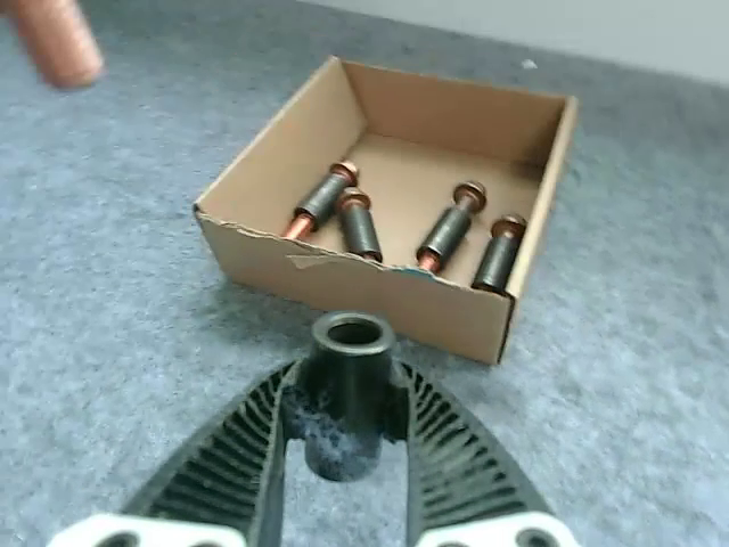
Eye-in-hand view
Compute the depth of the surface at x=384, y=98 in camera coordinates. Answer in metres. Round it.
0.34

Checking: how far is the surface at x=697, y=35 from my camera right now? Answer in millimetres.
369

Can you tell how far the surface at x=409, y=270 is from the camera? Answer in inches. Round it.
8

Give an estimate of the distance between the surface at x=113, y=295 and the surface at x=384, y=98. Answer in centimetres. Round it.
20

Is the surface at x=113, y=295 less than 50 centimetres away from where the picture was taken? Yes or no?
Yes

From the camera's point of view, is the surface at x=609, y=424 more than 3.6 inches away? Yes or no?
Yes

